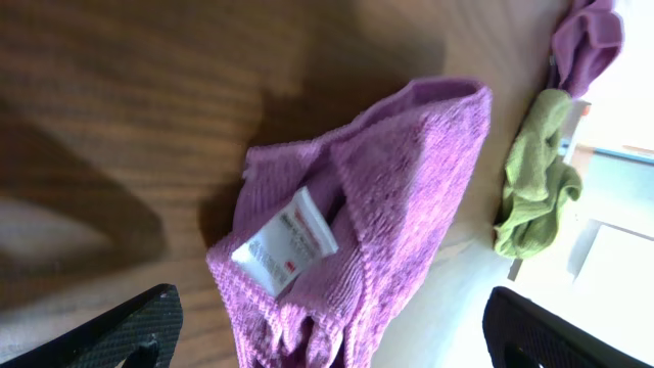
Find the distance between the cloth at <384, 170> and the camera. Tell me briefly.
Measured from the camera, the cloth at <384, 170> is 11.4cm away.
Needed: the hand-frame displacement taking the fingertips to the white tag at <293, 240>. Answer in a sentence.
I can touch the white tag at <293, 240> with my fingertips by moving 1.1cm left, 0.8cm up and 1.8cm forward.
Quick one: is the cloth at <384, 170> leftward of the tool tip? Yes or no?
No
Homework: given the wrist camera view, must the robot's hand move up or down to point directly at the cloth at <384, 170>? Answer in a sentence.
The gripper, to aim squarely at the cloth at <384, 170>, must move in the image up.
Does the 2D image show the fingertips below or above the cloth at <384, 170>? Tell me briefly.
The fingertips appear below the cloth at <384, 170> in the 2D image.
